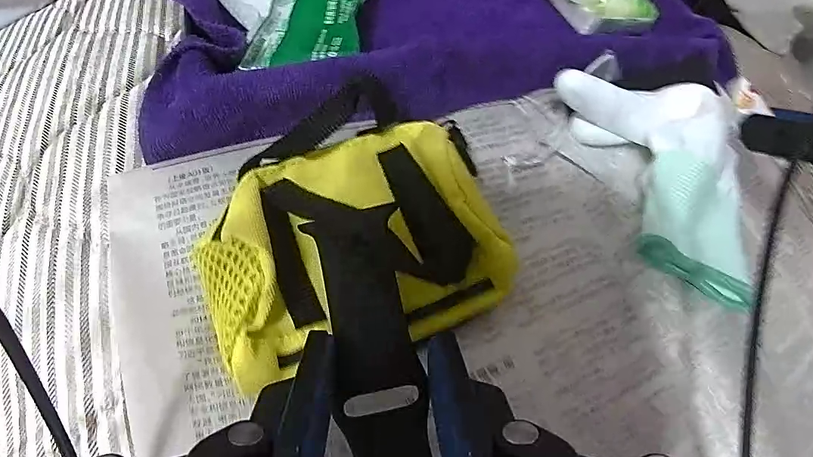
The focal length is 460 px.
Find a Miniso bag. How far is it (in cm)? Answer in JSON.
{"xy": [397, 195], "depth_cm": 14.1}
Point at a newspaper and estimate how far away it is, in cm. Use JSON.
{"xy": [599, 349], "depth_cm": 15.3}
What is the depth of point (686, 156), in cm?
17.0
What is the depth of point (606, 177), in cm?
19.7
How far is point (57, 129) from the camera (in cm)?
19.0
